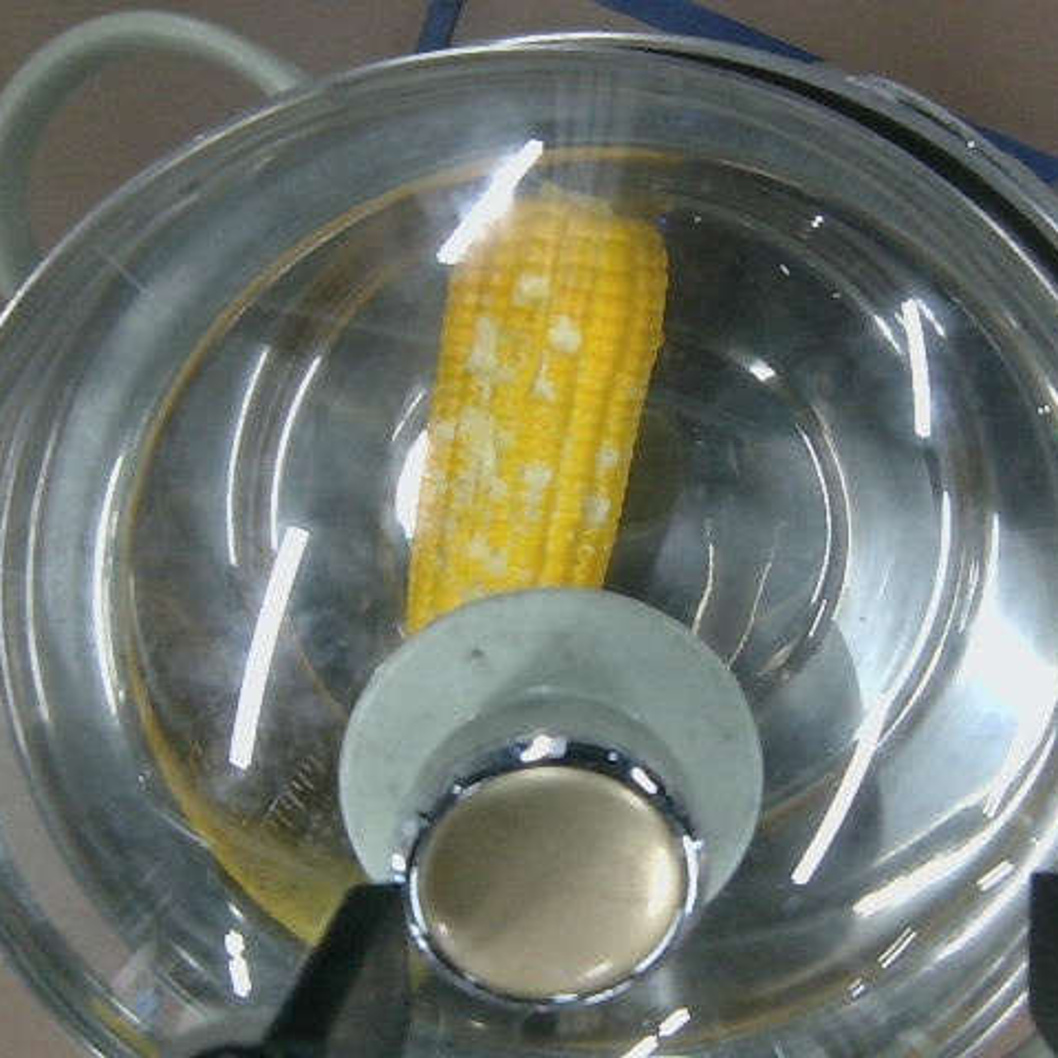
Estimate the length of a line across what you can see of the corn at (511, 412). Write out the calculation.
Physical size ≈ 4.8 cm
Edge pixels: (434, 401), (636, 432)
Size in the image = √((636 − 434)² + (432 − 401)²) = 204 px
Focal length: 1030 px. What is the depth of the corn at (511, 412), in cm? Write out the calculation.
Depth = focal length × physical size ÷ size in the image = 1030 × 4.8 ÷ 204 = 24.2 cm
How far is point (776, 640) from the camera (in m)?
0.30
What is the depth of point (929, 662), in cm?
27.0
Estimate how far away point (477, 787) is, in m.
0.14
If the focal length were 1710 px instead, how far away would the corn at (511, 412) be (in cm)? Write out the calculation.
Depth = focal length × physical size ÷ size in the image = 1710 × 4.8 ÷ 204 = 40.2 cm
